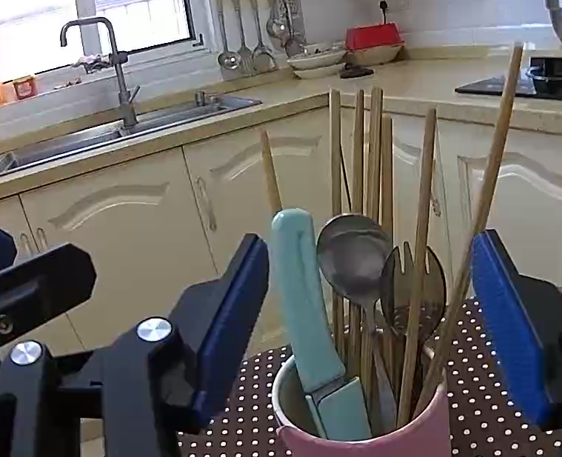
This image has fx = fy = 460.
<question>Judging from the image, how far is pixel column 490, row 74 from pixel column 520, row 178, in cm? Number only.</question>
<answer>39.0</answer>
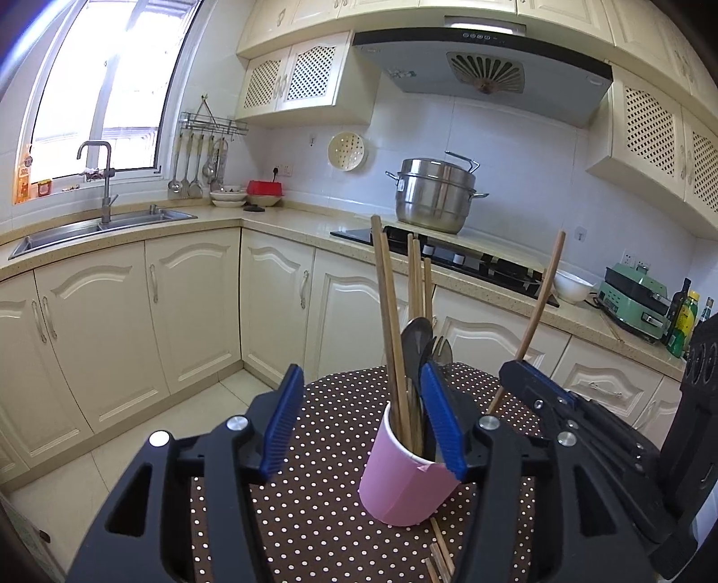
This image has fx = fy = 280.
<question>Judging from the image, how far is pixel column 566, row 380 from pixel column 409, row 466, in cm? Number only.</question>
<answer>70.8</answer>
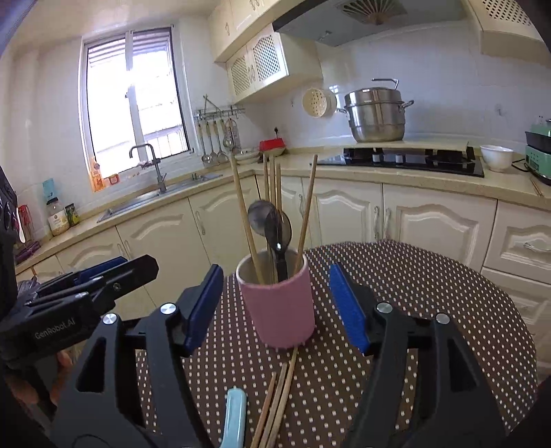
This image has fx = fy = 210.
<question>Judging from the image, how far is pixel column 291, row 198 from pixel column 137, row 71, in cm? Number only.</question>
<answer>168.1</answer>
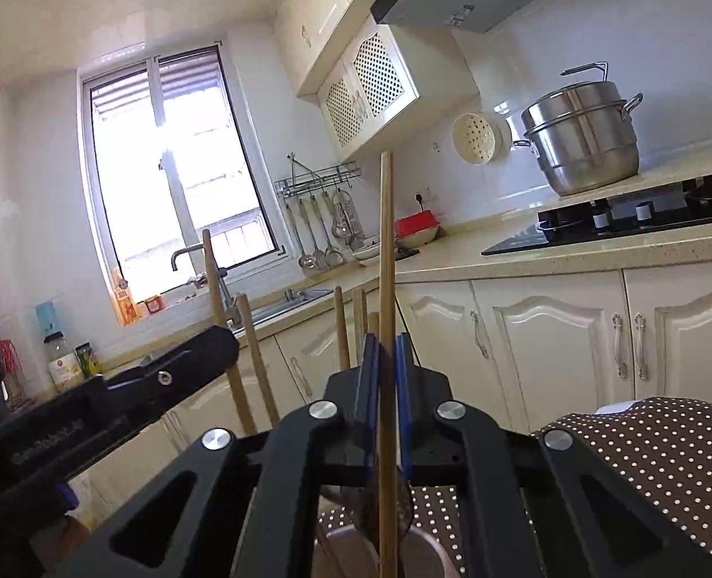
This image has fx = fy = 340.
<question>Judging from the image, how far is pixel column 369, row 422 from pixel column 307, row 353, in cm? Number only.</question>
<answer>102.0</answer>
